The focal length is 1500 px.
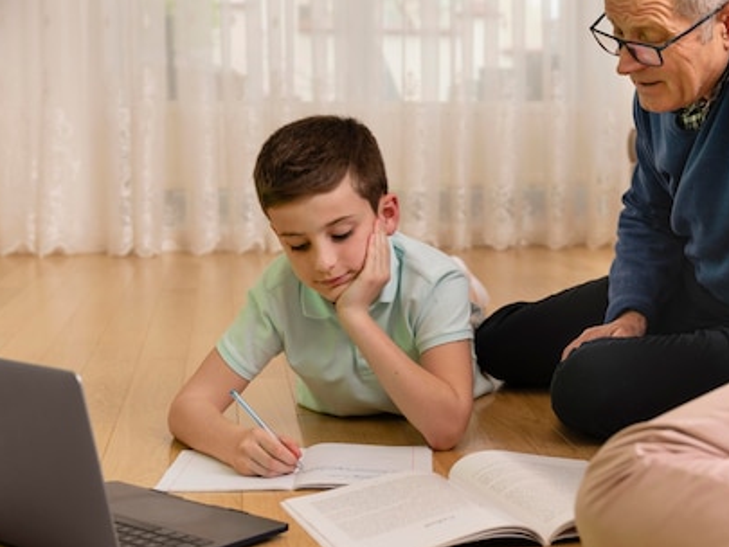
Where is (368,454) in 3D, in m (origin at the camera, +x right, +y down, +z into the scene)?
(0.01, 0.29, 2.39)

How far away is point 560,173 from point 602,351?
3.19 m

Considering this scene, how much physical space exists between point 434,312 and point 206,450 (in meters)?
0.44

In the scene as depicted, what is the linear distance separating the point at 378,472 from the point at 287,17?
3.41 metres

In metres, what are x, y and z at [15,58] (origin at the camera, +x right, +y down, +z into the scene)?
(-1.25, -0.77, 5.40)

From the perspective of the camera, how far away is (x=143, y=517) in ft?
6.63

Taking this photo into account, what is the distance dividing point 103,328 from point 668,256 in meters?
1.66

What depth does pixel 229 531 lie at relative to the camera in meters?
1.96

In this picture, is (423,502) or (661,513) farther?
(423,502)

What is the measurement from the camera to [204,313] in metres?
3.99

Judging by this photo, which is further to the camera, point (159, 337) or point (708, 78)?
point (159, 337)

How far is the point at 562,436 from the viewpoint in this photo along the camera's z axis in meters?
2.59

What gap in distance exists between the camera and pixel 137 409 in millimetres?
2822

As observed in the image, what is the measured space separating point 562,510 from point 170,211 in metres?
3.73

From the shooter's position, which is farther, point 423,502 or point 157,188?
point 157,188

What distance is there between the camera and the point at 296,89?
18.0ft

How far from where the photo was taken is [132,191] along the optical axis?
546 centimetres

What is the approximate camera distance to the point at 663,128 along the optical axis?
238cm

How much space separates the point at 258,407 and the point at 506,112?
114 inches

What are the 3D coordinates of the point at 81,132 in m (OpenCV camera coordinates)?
(-1.02, -0.51, 5.45)

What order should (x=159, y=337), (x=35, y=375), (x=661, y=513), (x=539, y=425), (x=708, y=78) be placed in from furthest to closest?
(x=159, y=337) → (x=539, y=425) → (x=708, y=78) → (x=35, y=375) → (x=661, y=513)

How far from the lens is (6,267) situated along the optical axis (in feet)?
16.8

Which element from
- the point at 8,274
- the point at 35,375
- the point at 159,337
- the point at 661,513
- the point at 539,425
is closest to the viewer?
the point at 661,513
